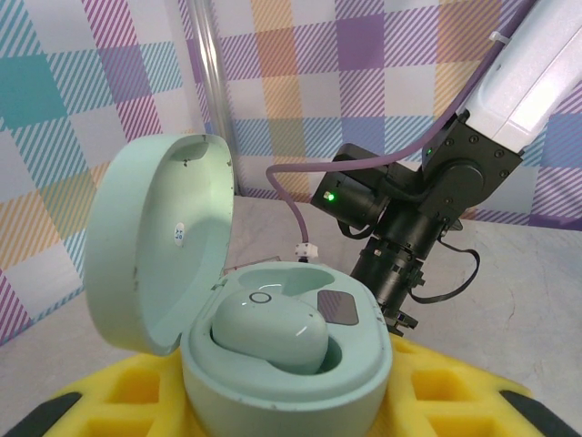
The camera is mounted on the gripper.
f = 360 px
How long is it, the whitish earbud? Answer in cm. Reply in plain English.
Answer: 2.3 centimetres.
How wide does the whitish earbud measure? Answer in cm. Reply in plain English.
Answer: I'd estimate 1.3 centimetres.
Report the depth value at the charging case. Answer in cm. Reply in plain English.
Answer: Somewhere near 8.5 centimetres.
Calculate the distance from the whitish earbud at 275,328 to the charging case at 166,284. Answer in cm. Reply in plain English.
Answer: 3.2 centimetres or so.
